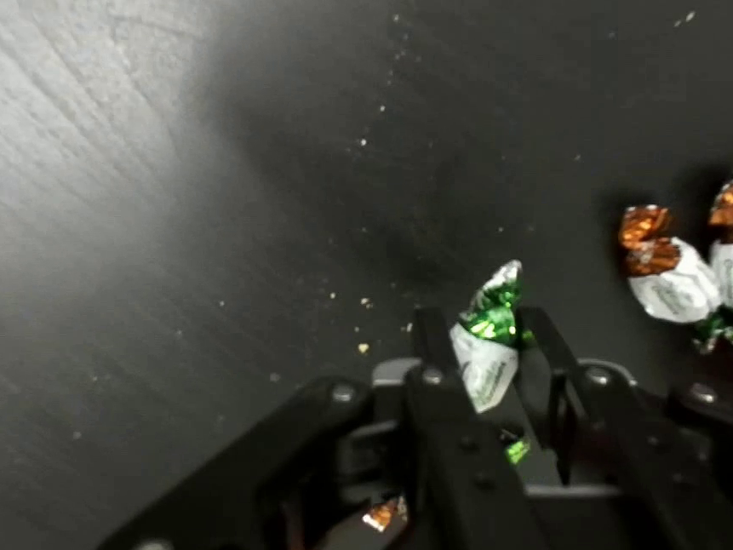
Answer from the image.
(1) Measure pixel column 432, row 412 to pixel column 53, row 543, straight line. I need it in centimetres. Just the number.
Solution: 19.0
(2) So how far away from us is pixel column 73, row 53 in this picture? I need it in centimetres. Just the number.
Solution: 16.9
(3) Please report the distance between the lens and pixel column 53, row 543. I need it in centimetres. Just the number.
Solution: 22.9
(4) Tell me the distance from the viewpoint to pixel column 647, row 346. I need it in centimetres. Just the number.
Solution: 21.0
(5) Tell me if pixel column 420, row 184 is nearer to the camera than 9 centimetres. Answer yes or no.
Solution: No.
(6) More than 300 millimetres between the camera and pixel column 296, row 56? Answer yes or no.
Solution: No.
